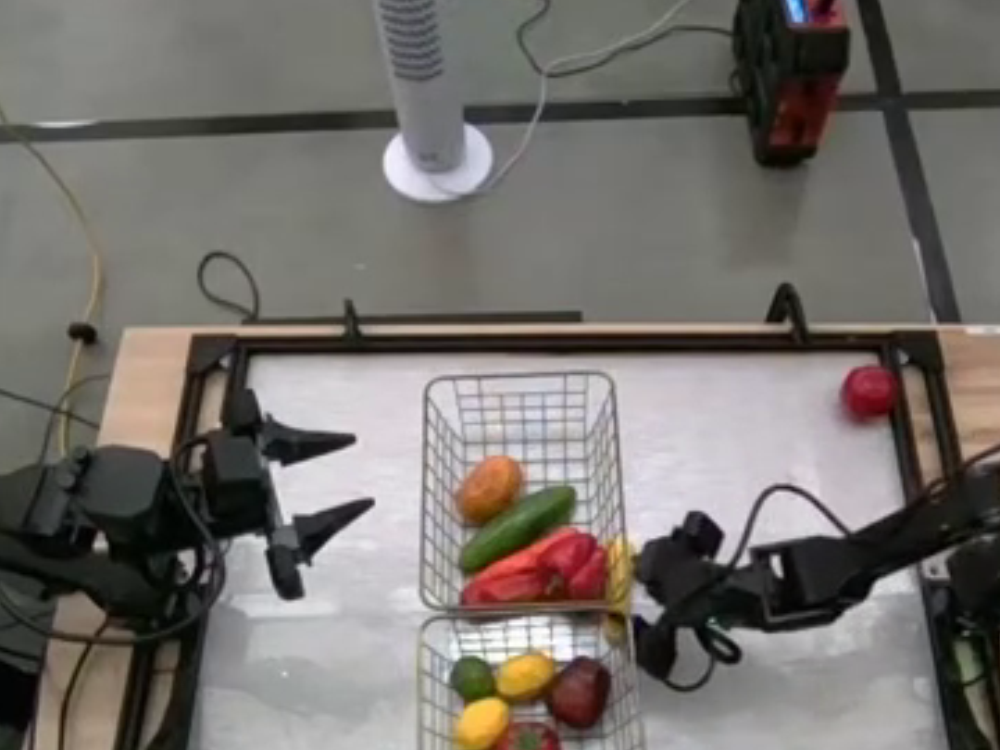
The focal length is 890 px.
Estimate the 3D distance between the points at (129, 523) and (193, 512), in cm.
6.4
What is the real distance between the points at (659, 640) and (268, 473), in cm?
42.0
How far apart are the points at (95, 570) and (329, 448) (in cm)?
30.3
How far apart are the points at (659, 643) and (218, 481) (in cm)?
46.2
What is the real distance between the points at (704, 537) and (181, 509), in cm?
52.6
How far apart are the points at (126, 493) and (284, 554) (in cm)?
12.8
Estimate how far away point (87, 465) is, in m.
0.651
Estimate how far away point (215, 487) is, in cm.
70.3
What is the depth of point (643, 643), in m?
0.904
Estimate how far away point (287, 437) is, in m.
0.769
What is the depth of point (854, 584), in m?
0.795
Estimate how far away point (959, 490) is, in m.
0.707
